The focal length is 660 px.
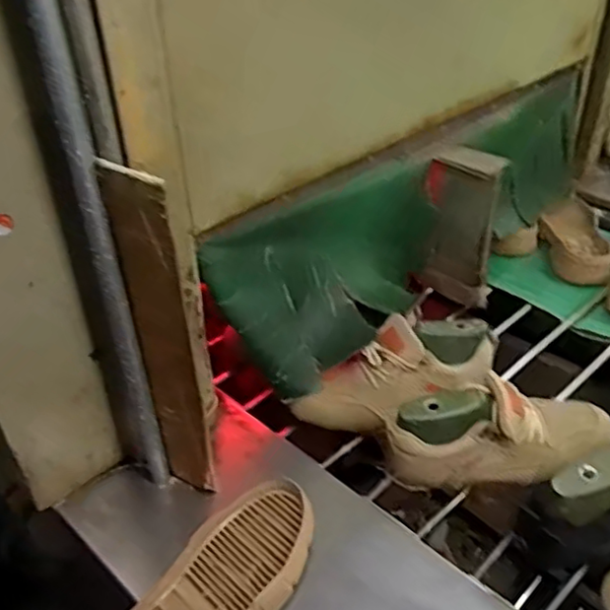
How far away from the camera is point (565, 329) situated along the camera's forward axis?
3.114 feet

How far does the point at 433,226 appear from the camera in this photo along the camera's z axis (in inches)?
36.05

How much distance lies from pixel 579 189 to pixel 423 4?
0.549 metres

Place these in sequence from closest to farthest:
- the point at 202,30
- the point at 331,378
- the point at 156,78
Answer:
the point at 156,78
the point at 202,30
the point at 331,378

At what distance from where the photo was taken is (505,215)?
1.065 meters

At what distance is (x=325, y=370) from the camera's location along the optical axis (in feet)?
2.596

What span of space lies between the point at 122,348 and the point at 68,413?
0.320ft

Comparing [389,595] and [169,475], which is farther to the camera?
[169,475]

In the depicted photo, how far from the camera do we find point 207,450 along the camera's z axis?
66.0 cm

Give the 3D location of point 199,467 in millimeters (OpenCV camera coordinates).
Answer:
(-108, 167, 666)

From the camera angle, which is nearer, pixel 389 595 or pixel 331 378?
pixel 389 595

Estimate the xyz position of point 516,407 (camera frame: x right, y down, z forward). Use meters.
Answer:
(0.224, 0.109, 0.689)

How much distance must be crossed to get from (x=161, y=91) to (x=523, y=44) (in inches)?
25.30

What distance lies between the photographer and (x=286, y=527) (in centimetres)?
62.7

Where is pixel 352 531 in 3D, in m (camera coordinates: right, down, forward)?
(0.047, 0.226, 0.643)

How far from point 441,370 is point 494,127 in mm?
404

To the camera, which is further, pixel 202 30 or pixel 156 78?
pixel 202 30

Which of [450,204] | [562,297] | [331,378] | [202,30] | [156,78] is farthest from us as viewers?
[562,297]

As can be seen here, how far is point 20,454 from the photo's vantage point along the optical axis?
2.016 feet

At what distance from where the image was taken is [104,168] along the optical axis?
0.508 meters

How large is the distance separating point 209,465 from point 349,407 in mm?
195

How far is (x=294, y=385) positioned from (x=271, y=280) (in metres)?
0.131

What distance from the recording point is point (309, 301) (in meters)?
0.800
